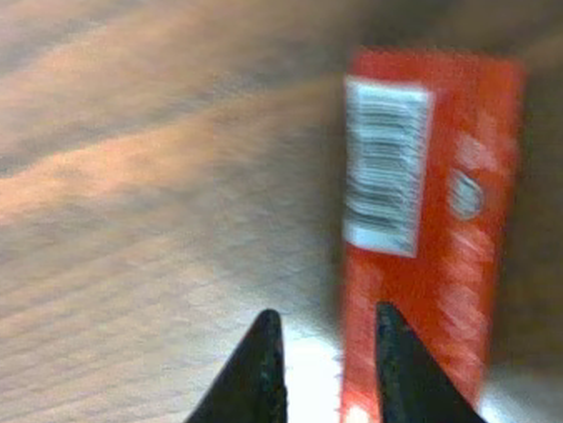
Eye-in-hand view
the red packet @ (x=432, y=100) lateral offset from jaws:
Right 0.022 m.
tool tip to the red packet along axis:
0.023 m.
